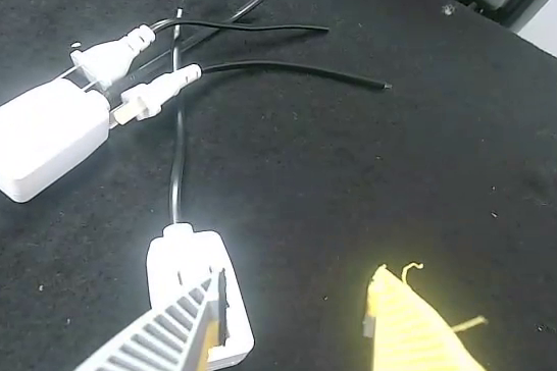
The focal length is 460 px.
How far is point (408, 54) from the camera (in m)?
0.314
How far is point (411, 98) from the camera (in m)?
0.293
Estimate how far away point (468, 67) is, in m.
0.330
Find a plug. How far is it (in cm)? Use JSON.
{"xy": [105, 62], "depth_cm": 21.7}
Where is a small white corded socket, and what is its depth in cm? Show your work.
Location: (30, 141)
Edge pixels: (17, 97), (63, 174)
Size in pixels = √((63 - 17)² + (174 - 97)²) = 90 px
Real size ≈ 3.5 cm
Distance from the camera = focal length · real size / size in pixels = 460 · 3.5 / 90 = 17.9 cm
